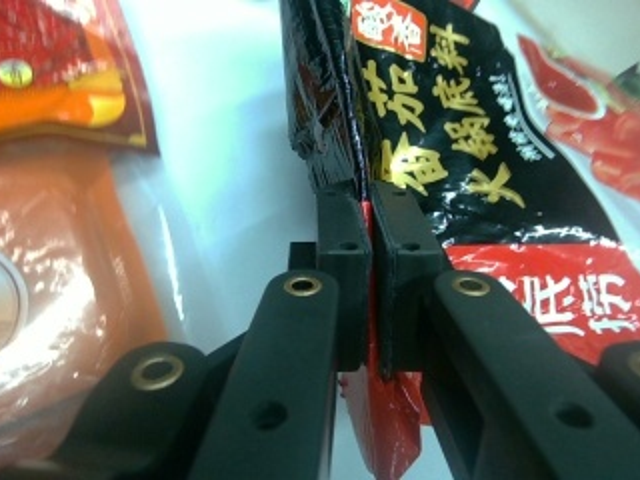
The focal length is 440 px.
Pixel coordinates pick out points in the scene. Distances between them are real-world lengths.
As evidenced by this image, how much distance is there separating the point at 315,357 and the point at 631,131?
0.163m

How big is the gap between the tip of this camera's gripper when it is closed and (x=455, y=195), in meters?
0.031

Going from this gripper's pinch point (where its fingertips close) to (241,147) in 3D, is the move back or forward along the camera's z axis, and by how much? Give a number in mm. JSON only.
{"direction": "forward", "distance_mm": 45}

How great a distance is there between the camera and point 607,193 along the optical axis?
5.20 inches

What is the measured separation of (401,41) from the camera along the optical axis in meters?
0.142

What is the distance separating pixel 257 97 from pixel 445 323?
0.125 m

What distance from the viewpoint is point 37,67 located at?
132mm

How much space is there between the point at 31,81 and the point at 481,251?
135mm

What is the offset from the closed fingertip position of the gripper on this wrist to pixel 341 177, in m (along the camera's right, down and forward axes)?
(-0.002, -0.012, 0.009)

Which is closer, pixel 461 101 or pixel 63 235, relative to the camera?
pixel 63 235

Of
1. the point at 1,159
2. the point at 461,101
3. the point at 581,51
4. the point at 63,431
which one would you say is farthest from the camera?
the point at 581,51

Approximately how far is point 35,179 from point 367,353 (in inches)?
3.64

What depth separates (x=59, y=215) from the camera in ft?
0.353

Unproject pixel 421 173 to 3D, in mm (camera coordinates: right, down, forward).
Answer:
(28, -19, 120)

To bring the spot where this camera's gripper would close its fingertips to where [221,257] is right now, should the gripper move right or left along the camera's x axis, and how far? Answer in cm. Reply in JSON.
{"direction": "left", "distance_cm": 3.7}

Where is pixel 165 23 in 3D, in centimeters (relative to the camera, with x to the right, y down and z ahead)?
(-6.0, -8.4, 16.8)

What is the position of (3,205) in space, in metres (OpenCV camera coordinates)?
(-0.075, -0.008, 0.104)

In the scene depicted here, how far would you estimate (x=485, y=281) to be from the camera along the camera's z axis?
76 millimetres

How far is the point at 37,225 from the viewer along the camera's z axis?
0.104 metres

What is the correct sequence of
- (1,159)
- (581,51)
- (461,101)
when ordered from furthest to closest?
1. (581,51)
2. (461,101)
3. (1,159)

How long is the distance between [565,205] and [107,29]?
0.157m

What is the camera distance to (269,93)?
6.62 inches

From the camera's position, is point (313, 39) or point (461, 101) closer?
point (313, 39)

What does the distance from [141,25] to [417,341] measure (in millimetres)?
154

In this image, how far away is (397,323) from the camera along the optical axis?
0.274 feet

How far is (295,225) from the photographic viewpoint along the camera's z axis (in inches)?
5.69
